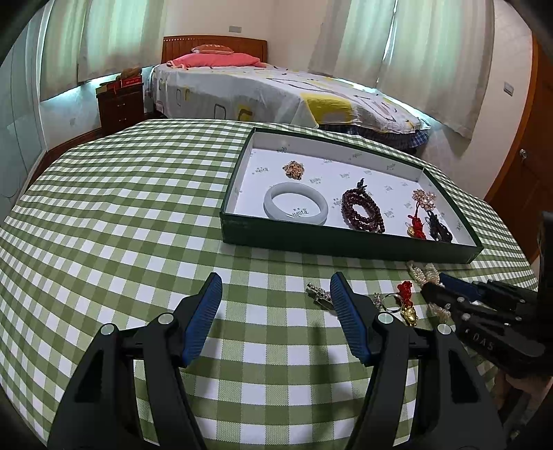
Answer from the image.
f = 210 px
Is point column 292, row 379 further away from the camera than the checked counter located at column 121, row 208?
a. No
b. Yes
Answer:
a.
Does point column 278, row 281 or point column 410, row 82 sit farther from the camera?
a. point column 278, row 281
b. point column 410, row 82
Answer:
b.
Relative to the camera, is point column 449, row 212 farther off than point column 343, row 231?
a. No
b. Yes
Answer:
b.
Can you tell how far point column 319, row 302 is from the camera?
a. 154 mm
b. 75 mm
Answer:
a.
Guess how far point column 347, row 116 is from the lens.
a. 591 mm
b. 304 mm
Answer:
a.
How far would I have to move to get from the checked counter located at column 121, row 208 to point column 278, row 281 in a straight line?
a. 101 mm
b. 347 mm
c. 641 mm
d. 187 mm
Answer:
d.
